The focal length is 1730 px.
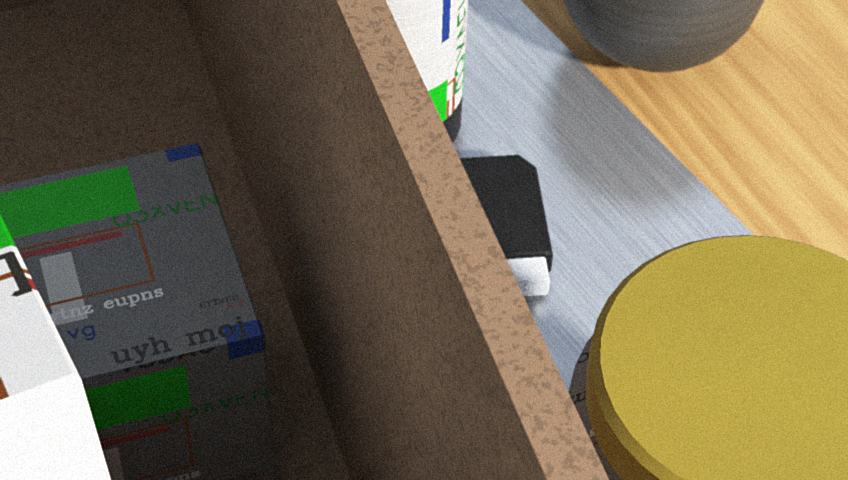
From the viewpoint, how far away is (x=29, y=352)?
274 mm

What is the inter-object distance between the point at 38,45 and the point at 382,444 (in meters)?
0.232

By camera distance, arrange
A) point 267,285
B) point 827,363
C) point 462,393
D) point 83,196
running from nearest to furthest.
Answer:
point 462,393 → point 827,363 → point 83,196 → point 267,285

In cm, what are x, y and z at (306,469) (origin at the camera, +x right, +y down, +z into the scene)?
(-3.1, 6.1, 46.2)

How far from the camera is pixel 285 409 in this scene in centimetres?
47.5

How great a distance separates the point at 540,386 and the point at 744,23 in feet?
0.948

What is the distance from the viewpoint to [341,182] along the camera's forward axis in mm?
374

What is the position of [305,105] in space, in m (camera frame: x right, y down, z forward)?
(-0.027, -0.031, 0.396)

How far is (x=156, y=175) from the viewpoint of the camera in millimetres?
436

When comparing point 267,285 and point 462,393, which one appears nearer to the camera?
point 462,393

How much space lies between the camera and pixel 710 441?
35.6cm

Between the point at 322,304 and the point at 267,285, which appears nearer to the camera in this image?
the point at 322,304

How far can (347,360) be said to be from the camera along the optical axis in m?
0.421

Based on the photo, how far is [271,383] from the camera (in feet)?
1.576

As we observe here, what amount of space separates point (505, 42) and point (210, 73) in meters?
0.099

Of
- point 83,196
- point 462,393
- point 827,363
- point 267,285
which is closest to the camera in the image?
point 462,393

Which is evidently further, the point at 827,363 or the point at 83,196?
the point at 83,196

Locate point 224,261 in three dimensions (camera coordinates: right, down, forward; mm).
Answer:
(-48, 5, 417)

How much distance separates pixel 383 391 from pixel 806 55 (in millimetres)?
257

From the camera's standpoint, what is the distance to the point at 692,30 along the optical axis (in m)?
0.528

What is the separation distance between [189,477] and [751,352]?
14.7 centimetres

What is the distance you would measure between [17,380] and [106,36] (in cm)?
31.7

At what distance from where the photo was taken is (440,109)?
526 mm
